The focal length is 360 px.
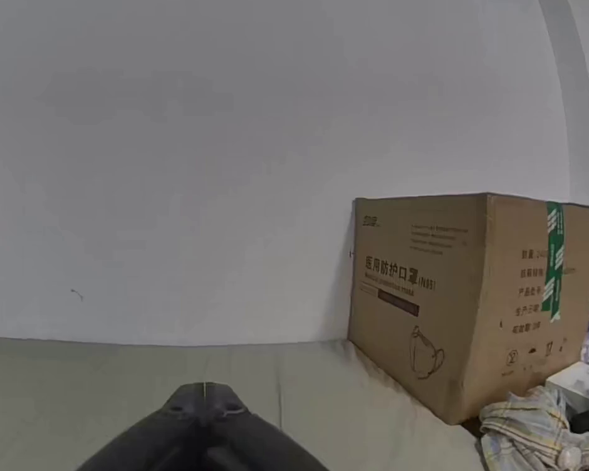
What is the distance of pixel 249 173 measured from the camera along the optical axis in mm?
1101

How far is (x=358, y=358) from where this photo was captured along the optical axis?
1.061 metres

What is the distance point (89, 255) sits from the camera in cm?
97.1

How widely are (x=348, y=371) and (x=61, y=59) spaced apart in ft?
4.331

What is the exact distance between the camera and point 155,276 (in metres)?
1.036

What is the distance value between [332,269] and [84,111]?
0.965m

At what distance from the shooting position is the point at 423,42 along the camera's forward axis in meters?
1.246

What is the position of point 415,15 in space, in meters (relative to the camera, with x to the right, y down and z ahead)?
(0.533, -0.866, 1.233)

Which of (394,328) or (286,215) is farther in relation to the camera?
(286,215)

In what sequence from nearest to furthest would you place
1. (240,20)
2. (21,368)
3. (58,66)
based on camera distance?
1. (21,368)
2. (58,66)
3. (240,20)

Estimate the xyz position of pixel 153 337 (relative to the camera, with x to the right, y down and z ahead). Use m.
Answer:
(-0.442, 0.331, 1.044)

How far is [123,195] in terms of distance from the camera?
0.991 metres

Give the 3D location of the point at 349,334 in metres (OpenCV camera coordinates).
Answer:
(0.204, 0.342, 1.225)

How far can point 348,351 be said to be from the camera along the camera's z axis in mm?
1115

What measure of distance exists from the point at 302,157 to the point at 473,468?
38.08 inches

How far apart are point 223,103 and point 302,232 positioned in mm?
487

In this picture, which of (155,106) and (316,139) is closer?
(155,106)

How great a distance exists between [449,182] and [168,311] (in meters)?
1.119

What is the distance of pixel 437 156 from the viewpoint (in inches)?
50.67

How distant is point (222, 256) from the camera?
1094 millimetres

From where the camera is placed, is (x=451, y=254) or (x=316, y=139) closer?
(x=451, y=254)

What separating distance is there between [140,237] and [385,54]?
108.2cm

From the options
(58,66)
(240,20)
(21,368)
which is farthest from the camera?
(240,20)
